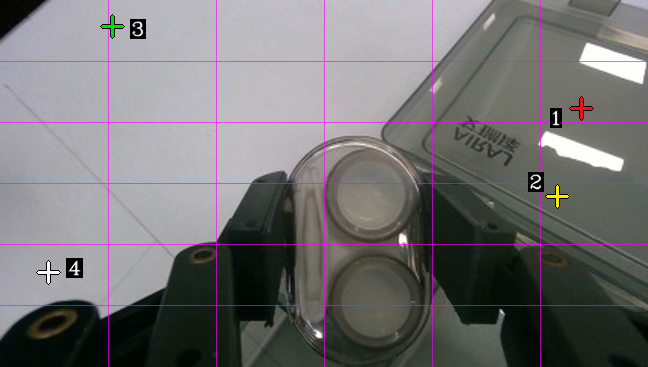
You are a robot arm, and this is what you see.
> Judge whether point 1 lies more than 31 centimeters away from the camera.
no
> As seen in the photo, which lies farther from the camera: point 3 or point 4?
point 3
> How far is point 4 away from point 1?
28.0 centimeters
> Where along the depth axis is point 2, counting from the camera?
13.8 centimeters
